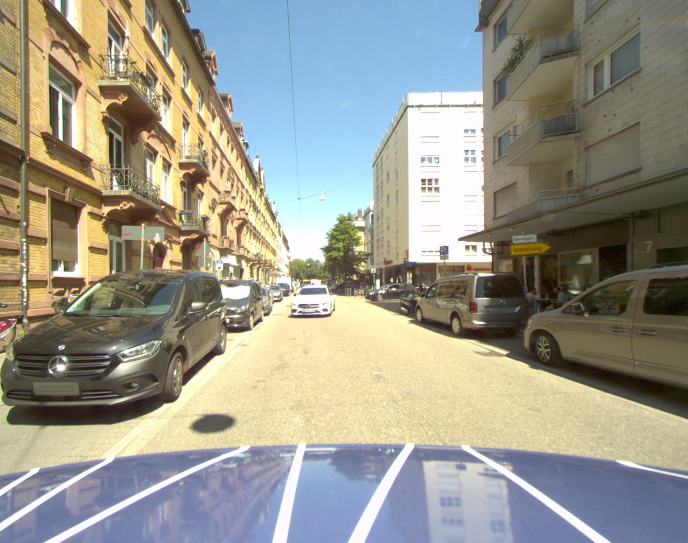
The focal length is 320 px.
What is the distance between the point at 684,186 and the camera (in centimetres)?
783

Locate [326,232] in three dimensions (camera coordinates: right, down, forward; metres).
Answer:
(-3.32, -6.16, 51.75)

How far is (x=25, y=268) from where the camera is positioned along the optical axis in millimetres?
6628

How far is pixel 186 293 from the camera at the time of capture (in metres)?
4.88

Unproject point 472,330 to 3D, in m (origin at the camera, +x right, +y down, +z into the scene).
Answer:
(3.31, 1.59, 8.97)

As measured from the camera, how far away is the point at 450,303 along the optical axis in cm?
1027

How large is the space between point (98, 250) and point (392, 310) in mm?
14886

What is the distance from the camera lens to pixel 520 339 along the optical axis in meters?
9.44

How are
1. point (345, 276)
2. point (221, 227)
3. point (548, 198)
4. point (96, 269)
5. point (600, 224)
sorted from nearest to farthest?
1. point (96, 269)
2. point (600, 224)
3. point (548, 198)
4. point (221, 227)
5. point (345, 276)

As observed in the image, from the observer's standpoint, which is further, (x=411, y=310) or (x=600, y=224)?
(x=411, y=310)

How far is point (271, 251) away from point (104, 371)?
194ft

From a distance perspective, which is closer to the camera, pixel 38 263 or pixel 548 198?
pixel 38 263

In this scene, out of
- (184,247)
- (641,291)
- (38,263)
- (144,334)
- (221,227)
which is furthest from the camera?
(221,227)

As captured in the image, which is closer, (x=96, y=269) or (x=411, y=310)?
(x=96, y=269)

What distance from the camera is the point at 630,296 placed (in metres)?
5.15

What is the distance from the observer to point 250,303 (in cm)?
1022

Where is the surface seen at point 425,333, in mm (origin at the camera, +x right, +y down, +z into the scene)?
(2606, 2097, 11127)

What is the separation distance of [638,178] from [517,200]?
531 centimetres

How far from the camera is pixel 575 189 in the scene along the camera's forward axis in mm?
11860

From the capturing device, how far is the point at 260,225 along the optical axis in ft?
152

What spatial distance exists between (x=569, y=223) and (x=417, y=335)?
6.29 metres

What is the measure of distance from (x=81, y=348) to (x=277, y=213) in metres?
73.2

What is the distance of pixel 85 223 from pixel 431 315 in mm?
11613
